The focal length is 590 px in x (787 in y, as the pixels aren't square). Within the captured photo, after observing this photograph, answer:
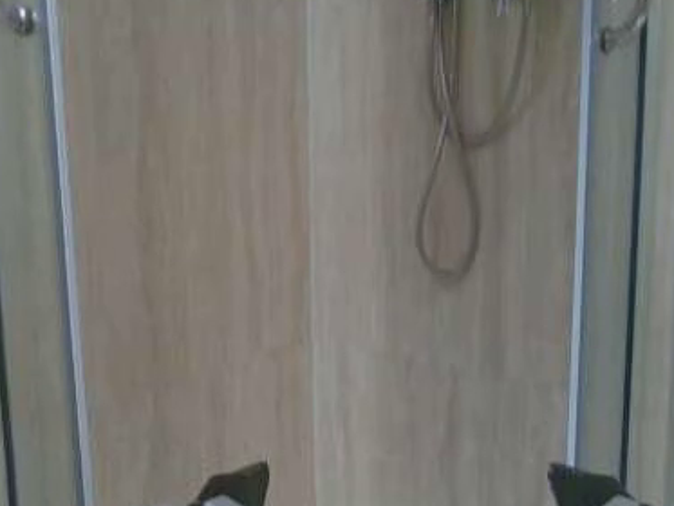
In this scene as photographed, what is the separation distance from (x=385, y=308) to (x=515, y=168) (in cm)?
38.2

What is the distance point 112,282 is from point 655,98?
951mm

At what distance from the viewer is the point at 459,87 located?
116.0 centimetres

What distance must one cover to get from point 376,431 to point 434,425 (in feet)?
0.53

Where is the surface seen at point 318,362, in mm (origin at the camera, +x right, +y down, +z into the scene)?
(-39, 202, 1464)

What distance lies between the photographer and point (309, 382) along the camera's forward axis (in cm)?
146.9

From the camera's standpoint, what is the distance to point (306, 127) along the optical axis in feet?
4.66

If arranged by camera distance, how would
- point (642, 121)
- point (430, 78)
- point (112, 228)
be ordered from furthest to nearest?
point (430, 78) > point (112, 228) > point (642, 121)

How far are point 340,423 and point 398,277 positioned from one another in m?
0.33

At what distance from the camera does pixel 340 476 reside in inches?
56.84

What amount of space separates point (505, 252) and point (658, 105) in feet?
1.08

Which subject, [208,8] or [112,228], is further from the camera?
[208,8]

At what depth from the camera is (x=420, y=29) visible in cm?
121.3

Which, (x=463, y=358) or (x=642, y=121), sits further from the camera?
(x=463, y=358)

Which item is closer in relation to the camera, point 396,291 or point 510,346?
point 510,346

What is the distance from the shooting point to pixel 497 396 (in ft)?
3.75

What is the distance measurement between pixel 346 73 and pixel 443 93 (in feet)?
0.87

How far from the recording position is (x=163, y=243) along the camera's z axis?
3.840 ft

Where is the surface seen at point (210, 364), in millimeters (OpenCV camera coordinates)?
(-261, 175, 1258)

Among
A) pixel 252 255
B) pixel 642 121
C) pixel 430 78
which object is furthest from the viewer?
pixel 252 255

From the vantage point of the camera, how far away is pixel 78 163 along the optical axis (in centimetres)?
104.1

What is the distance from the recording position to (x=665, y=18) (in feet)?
2.91

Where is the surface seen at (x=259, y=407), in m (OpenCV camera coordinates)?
(-0.173, 0.264, 1.360)
